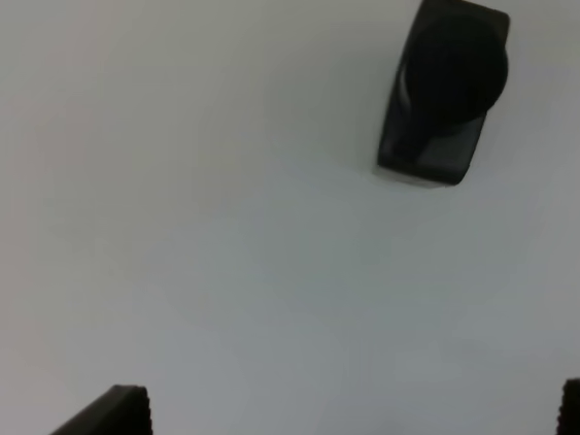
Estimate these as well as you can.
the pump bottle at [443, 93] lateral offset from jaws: Right by 3.2cm
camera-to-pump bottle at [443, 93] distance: 20.3cm
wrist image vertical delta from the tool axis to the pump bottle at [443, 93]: Up by 4.4cm
